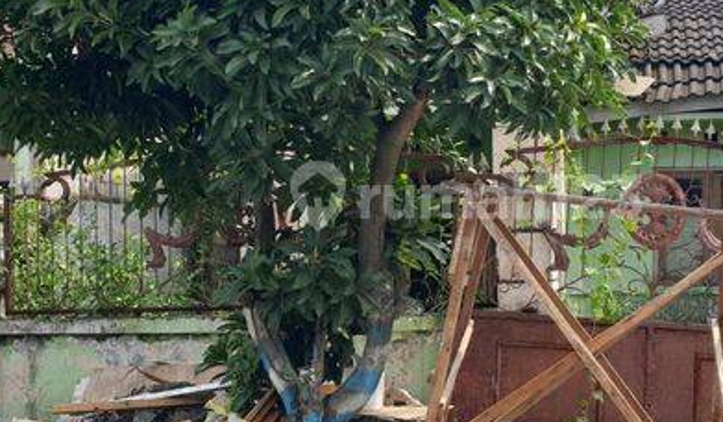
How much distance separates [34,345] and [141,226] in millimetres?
1079

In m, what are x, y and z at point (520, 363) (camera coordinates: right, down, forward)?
(1.01, 0.97, 6.11)

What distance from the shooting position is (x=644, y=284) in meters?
6.53

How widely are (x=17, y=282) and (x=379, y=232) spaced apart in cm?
313

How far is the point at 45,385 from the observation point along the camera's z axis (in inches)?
275

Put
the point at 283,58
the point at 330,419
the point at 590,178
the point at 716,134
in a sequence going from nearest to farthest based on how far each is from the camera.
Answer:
the point at 283,58 → the point at 330,419 → the point at 590,178 → the point at 716,134

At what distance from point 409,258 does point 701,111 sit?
4385 millimetres

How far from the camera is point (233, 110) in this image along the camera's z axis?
15.1ft

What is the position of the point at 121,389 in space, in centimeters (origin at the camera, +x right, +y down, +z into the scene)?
(-155, 116, 657)

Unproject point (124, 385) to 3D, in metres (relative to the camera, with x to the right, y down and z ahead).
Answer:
(-1.53, 1.14, 6.58)

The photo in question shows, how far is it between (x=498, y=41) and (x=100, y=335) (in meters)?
3.79

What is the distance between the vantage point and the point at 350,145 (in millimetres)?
4928

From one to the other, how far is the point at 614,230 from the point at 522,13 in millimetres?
3382

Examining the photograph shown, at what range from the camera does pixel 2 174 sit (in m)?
10.8

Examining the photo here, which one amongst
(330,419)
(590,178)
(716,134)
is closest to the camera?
(330,419)

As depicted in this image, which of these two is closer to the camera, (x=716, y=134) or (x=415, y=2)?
(x=415, y=2)

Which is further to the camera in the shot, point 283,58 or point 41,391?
point 41,391

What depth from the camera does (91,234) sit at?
23.4ft

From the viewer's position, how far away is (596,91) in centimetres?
522

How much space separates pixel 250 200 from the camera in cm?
497

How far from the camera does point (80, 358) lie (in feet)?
22.7

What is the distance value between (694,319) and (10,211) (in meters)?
4.79

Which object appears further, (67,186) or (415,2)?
(67,186)
